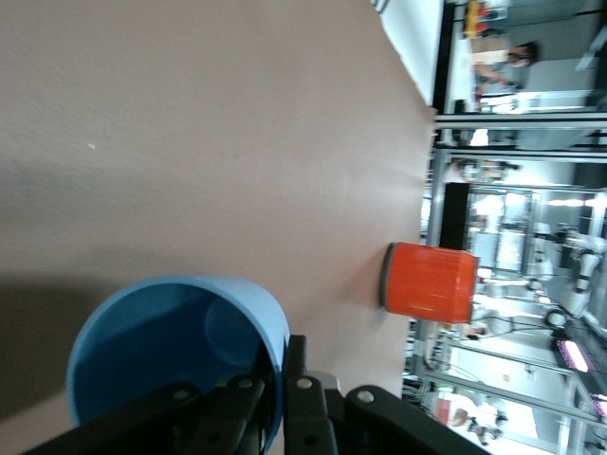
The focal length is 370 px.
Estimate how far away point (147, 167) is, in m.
0.245
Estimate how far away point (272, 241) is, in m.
0.401
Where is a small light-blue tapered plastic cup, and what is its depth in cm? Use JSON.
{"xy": [165, 331], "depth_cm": 17.7}
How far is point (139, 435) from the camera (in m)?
0.096
